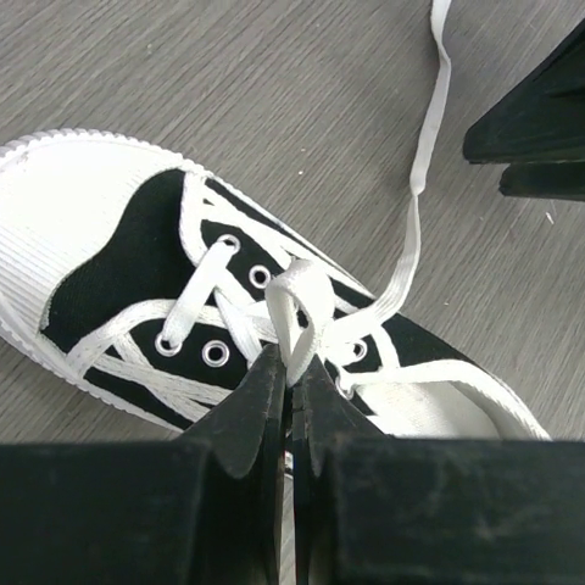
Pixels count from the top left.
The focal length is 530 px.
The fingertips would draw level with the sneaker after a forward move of 4 centimeters.
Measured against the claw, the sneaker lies left.
